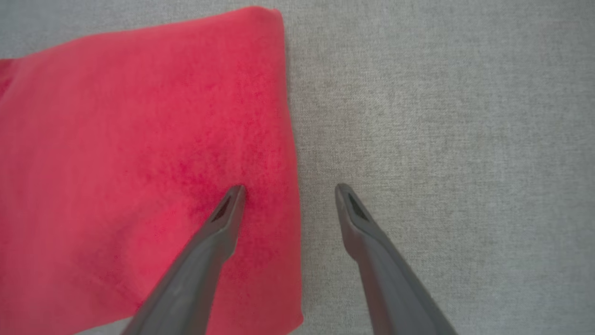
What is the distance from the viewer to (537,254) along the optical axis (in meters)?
0.111

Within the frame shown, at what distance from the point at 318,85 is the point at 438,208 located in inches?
3.57

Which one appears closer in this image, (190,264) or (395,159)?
(190,264)

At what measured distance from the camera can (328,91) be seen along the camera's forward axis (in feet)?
0.404

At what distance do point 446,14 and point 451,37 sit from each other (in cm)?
1.5

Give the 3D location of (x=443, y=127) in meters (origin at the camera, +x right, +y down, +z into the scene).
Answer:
(0.076, -0.031, 0.119)

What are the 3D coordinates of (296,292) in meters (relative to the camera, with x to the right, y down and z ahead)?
(-0.001, 0.055, 0.115)

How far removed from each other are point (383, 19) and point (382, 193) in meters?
0.097

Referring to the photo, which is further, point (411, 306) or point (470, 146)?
point (470, 146)

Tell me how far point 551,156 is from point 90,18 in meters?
0.285

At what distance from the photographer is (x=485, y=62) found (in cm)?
12.0

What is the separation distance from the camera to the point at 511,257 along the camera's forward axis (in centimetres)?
11.2

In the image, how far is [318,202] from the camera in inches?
4.76

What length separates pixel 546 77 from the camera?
0.384ft

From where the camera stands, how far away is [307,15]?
12.6 cm

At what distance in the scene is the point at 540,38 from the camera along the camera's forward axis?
11.9 cm

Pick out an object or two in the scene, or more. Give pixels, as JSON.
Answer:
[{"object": "folded garment", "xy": [139, 163]}]
